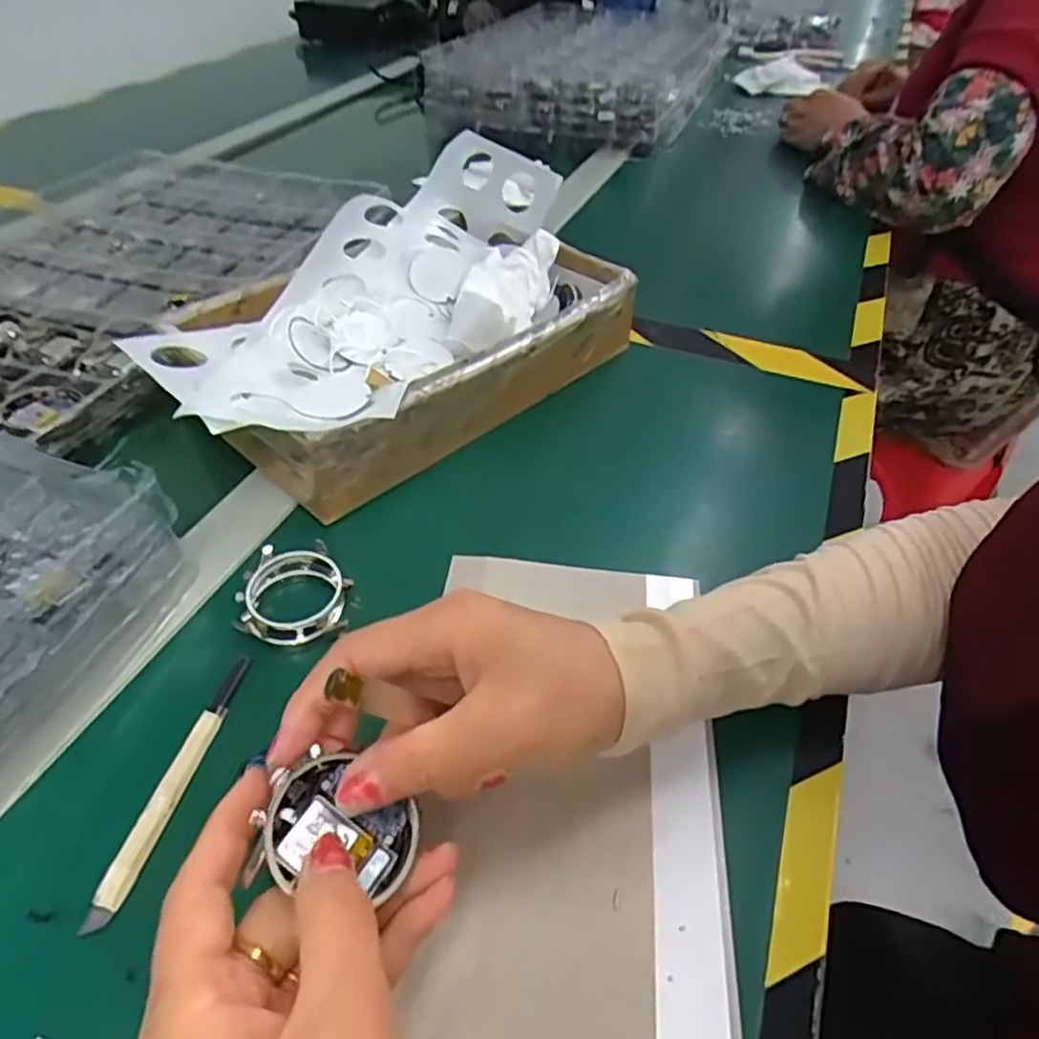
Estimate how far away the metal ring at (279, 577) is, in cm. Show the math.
Edges: (235, 595), (348, 595)
Real span parallel to the image plane ~ 5.5 cm
Apparent span = 348 - 235 = 113 px
Focal length ~ 700 px
Depth = focal length * real span / apparent span = 700 * 5.5 / 113 = 34.1 cm
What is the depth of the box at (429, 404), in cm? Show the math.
Edges: (225, 436), (636, 276)
Real span parallel to the image plane ~ 29.0 cm
Apparent span = sqrt((636 - 225)**2 + (436 - 276)**2) = 441 px
Depth = focal length * real span / apparent span = 700 * 29.0 / 441 = 46.0 cm
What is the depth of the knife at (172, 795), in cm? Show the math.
Edges: (242, 658), (89, 934)
Real span parallel to the image plane ~ 12.6 cm
Apparent span = sqrt((242 - 89)**2 + (934 - 658)**2) = 316 px
Depth = focal length * real span / apparent span = 700 * 12.6 / 316 = 27.9 cm
